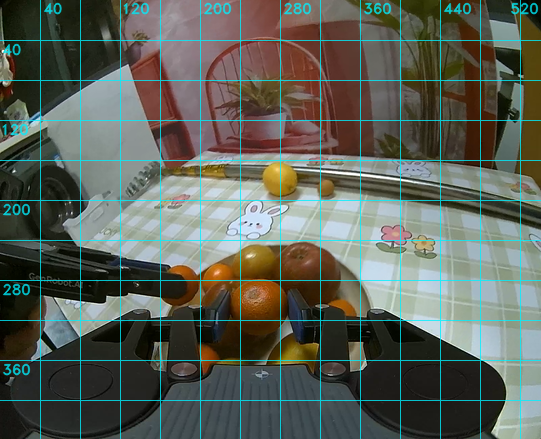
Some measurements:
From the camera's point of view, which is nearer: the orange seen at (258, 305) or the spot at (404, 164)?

The orange seen at (258, 305).

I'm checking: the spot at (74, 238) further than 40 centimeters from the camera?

Yep.

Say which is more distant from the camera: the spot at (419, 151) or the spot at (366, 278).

The spot at (419, 151).

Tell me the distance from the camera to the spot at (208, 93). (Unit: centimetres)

About 73.4 centimeters.

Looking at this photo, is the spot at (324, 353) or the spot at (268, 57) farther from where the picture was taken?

The spot at (268, 57).

